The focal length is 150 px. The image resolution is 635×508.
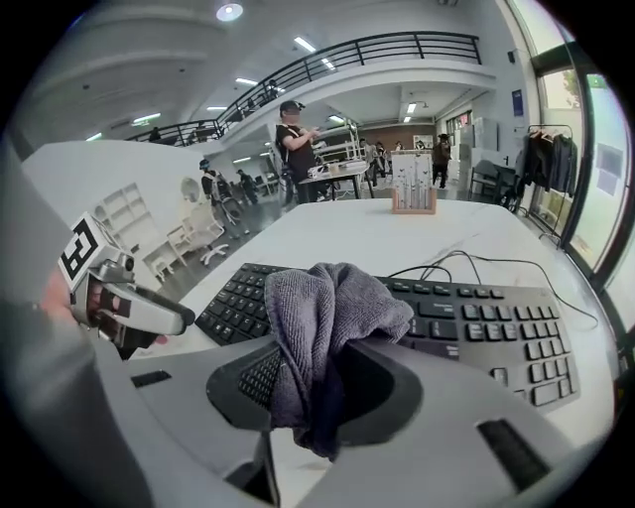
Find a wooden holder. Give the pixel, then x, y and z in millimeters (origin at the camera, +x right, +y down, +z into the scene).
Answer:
(415, 193), at (219, -145, 287)

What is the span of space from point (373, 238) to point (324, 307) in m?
0.213

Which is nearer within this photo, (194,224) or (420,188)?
(420,188)

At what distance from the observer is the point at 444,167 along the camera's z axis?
2.834 m

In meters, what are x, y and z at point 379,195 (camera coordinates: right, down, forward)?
(1.389, -1.409, 3.094)

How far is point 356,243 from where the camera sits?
0.840 feet

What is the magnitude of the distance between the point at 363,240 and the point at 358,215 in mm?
122

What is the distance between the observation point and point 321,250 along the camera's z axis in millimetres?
261

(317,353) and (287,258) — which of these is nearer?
(317,353)

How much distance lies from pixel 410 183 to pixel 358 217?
144 millimetres

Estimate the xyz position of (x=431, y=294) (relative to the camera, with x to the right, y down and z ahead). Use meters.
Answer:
(0.106, 0.034, 0.119)

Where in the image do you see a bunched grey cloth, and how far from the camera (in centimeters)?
(322, 326), 7.3 centimeters

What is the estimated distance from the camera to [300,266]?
9.37 inches

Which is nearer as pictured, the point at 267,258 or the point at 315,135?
the point at 267,258

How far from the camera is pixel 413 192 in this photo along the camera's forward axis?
0.944ft

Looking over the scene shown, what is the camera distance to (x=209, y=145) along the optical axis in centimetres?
353.2

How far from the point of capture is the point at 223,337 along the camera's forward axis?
135 millimetres

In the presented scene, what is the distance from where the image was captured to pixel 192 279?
179.5cm

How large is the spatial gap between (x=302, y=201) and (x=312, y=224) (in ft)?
4.610
